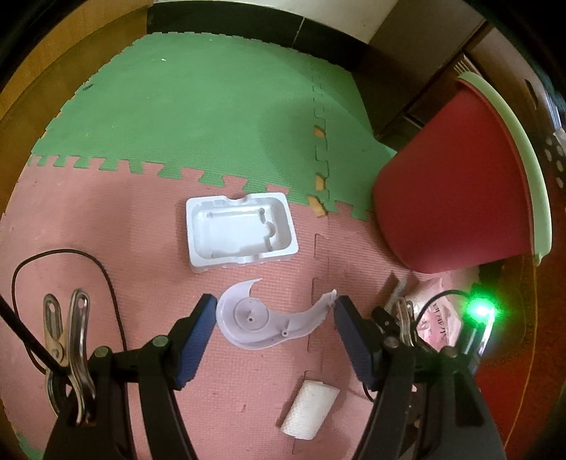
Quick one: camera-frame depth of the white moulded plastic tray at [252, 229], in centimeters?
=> roughly 24.8 cm
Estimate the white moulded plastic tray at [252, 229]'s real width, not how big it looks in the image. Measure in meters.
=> roughly 0.076 m
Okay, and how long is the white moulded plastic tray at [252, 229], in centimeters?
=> roughly 11.7 cm
